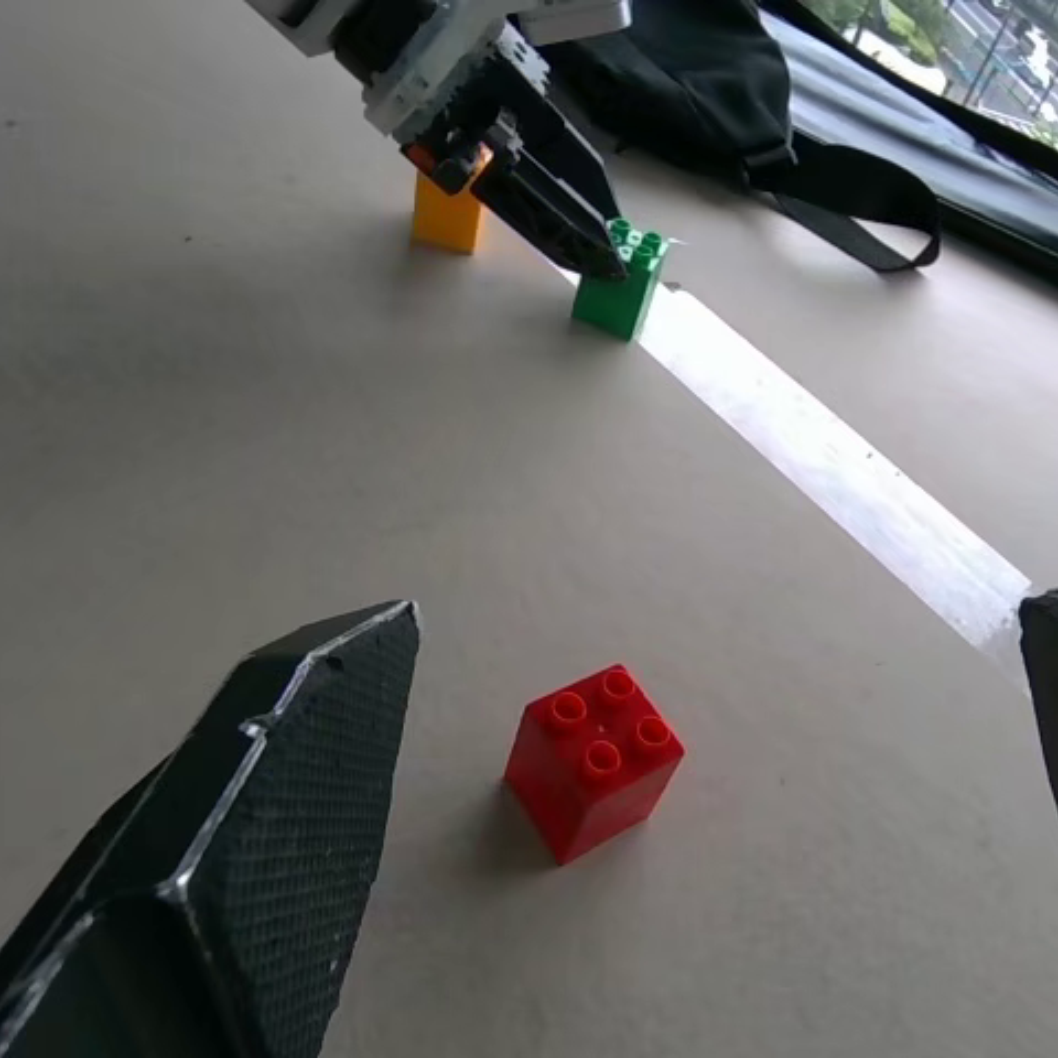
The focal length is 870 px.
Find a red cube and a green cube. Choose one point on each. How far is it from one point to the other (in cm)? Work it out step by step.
Red cube: pixel (596, 754), depth ≈ 20.0 cm
Green cube: pixel (613, 307), depth ≈ 38.1 cm
Gap in the image plane ≈ 14.9 cm
Depth gap = 38.1 − 20.0 = 18.1 cm
Distance = √(gap in the image plane² + depth gap²) = √(14.9² + 18.1²) = 23.4 cm
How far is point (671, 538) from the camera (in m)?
0.306
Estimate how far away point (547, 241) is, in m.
0.360
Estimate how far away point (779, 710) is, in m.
0.263
